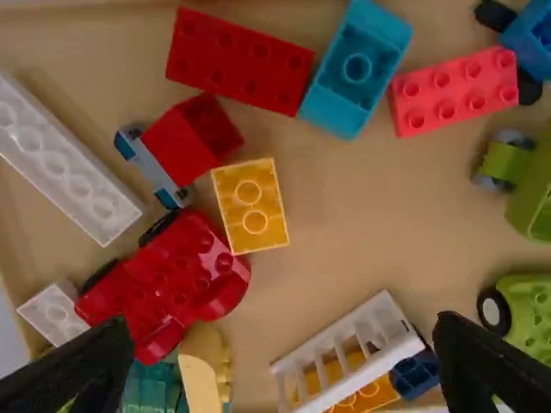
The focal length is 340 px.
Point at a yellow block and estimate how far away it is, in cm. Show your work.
Pixel: (250, 207)
Opposite edges: (241, 163), (260, 250)
Size in the image = √((260 − 241)² + (250 − 163)²) = 89 px
Real size ≈ 4.9 cm
Depth = focal length × real size / size in the image = 340 × 4.9 / 89 = 18.7 cm
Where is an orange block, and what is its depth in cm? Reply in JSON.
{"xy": [366, 395], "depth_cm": 21.7}
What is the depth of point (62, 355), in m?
0.068
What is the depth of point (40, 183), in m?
0.178
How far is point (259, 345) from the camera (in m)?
0.228
